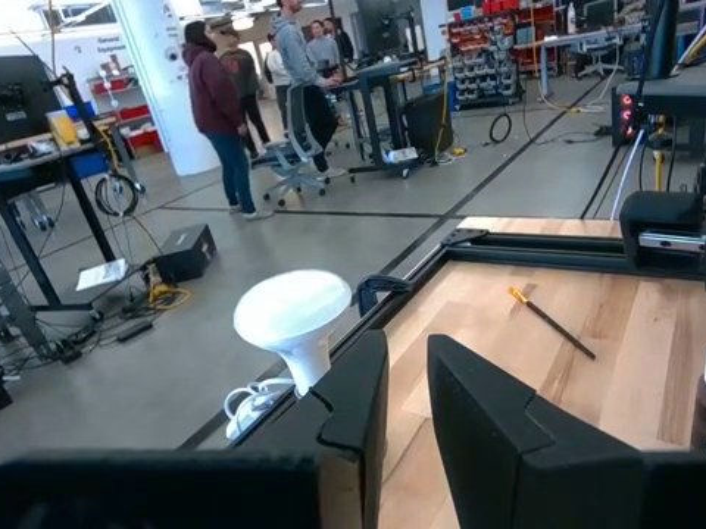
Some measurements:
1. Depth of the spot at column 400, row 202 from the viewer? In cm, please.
367.1cm
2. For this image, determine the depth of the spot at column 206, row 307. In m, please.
2.759m
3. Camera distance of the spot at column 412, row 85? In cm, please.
493.4cm
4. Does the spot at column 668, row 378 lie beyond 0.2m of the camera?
yes
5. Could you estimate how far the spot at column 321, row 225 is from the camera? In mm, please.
3576mm
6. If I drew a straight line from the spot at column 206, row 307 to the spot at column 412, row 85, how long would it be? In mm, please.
3360mm
